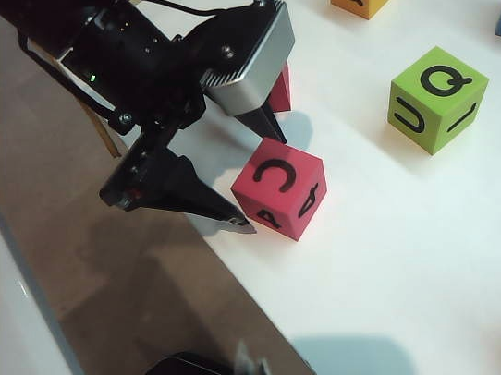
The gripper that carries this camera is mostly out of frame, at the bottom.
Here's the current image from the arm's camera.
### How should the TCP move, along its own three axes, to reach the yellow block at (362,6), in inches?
Go 2.8 inches right, 1.4 inches up and 15.9 inches forward.

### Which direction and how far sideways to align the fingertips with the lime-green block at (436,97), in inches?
Looks like 4.4 inches right.

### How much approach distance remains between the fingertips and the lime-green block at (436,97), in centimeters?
25.2 centimeters in the pointing direction.

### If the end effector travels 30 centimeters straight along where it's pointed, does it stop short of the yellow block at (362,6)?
Yes.

